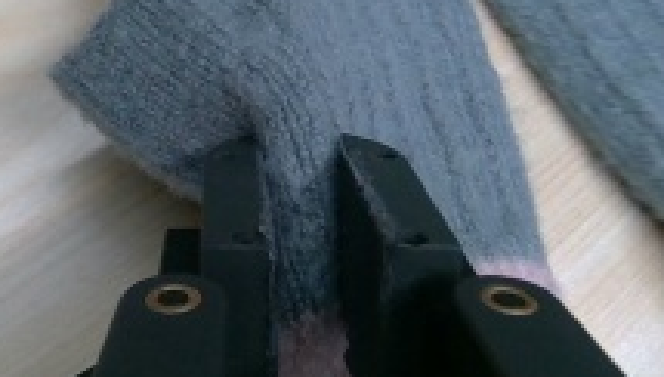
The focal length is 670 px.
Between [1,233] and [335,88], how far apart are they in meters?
0.067

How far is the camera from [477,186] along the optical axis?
0.458ft

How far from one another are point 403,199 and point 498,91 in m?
0.084

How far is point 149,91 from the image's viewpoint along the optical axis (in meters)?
0.106

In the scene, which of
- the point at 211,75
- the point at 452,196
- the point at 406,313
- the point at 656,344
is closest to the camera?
the point at 406,313

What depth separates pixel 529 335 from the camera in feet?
0.227

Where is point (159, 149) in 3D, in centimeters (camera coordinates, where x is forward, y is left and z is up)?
(10.6, 2.8, 0.6)

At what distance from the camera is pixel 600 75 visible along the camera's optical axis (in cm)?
17.2

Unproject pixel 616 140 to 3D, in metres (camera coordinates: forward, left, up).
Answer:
(0.168, -0.066, 0.012)

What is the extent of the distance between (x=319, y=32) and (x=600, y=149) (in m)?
0.084

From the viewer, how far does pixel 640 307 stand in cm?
16.1

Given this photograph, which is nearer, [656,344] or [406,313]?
[406,313]

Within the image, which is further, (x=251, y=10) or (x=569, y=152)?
(x=569, y=152)

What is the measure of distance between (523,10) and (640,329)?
80mm

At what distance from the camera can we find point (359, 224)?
0.090 meters

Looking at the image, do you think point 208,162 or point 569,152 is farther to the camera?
point 569,152

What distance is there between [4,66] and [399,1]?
9.0cm

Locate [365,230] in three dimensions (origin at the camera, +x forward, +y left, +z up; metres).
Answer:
(0.088, -0.004, -0.005)

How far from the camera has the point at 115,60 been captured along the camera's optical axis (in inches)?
4.19

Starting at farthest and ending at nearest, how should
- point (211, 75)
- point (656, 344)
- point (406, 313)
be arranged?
1. point (656, 344)
2. point (211, 75)
3. point (406, 313)

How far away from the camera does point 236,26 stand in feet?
0.346

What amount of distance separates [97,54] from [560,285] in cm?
10.9

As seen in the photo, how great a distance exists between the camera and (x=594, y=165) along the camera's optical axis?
6.74 inches
